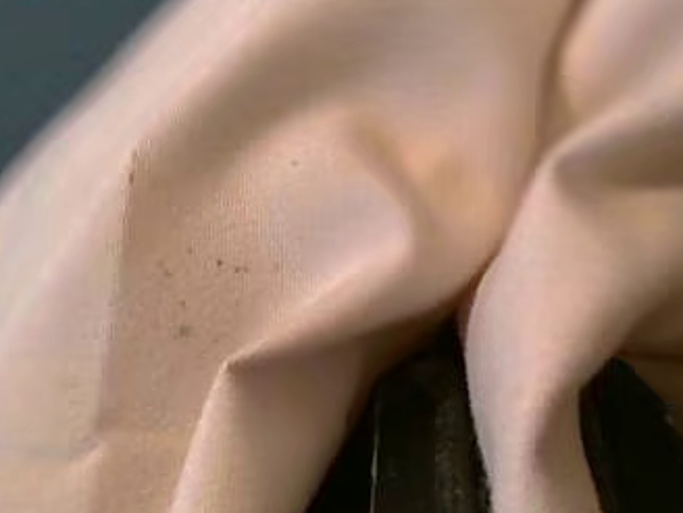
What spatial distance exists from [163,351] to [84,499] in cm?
1.4

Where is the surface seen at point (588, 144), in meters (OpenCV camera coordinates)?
(0.021, -0.009, 0.069)

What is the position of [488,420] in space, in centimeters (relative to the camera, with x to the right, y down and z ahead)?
(1.1, 1.3, 6.4)

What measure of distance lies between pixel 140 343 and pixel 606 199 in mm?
41

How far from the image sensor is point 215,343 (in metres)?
0.072

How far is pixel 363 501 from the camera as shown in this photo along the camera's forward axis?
68 mm

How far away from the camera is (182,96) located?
0.259 feet

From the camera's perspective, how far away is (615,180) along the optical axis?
0.225ft

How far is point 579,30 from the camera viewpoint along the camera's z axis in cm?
7.7

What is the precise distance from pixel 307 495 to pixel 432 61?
0.041 meters

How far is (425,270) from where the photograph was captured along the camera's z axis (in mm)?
72

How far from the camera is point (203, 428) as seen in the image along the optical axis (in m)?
0.065

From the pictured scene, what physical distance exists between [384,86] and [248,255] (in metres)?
0.021

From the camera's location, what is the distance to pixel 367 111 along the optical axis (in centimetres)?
7.9

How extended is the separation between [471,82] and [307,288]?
0.99 inches

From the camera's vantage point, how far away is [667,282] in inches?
2.62

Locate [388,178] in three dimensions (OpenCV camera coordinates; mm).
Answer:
(4, -7, 74)
